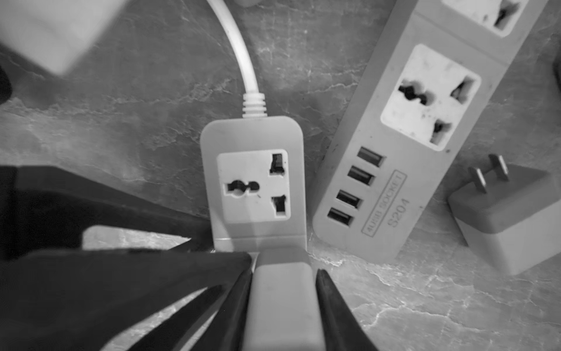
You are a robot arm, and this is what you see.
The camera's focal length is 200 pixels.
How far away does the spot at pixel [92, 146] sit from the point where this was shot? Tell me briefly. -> Around 0.124 meters.
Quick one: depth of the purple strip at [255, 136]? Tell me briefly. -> 0.091 meters.
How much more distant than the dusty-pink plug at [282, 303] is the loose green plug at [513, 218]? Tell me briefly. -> 0.033 meters.
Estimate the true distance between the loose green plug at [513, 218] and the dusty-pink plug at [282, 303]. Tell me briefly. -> Somewhere around 0.126 meters.
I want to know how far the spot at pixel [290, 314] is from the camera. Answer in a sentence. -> It's about 0.065 meters away.
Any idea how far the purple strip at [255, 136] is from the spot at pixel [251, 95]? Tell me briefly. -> About 0.023 meters apart.
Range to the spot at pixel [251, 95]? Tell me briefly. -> Somewhere near 0.101 meters.
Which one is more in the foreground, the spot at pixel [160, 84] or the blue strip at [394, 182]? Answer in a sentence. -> The blue strip at [394, 182] is the nearer one.
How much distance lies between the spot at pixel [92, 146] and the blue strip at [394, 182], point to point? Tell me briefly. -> Around 0.178 meters.
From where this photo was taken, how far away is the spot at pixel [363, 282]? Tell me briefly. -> About 0.141 meters from the camera.
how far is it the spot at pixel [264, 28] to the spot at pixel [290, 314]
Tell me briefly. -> About 0.128 meters.
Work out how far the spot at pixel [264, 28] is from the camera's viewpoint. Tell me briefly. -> Approximately 0.111 meters.
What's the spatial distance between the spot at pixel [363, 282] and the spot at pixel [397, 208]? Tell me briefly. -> About 0.072 meters apart.
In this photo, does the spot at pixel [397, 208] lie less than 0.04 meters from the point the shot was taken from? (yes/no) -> no
